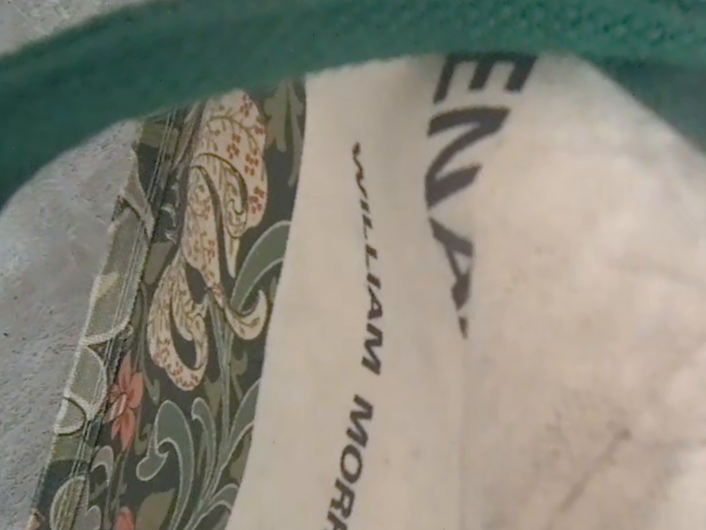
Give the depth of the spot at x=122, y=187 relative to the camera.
Approximately 31.4 cm.

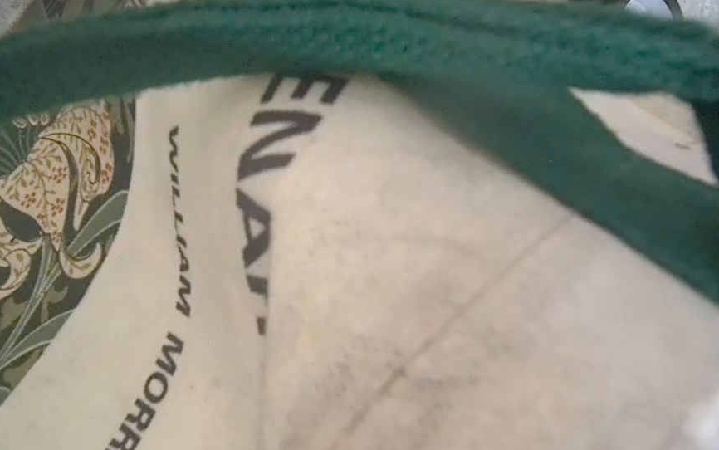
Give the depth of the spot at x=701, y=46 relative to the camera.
Approximately 5.8 cm.

